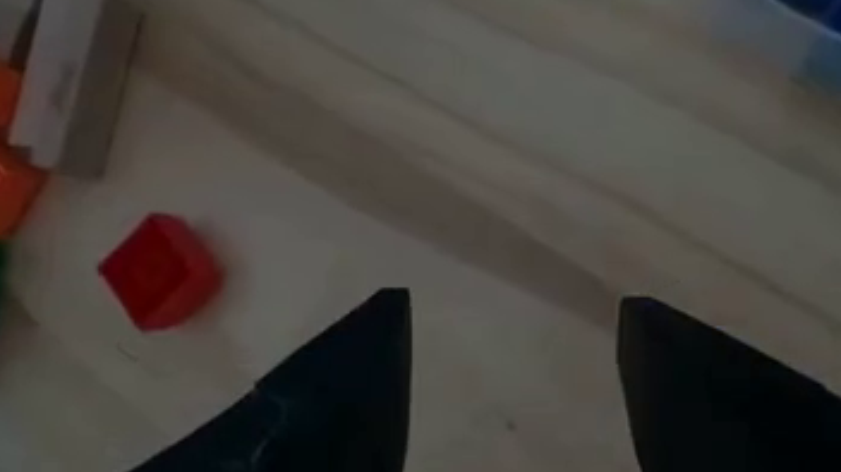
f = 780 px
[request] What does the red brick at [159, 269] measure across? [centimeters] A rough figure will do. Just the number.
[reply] 4
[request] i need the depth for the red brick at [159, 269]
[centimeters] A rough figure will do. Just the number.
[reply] 29
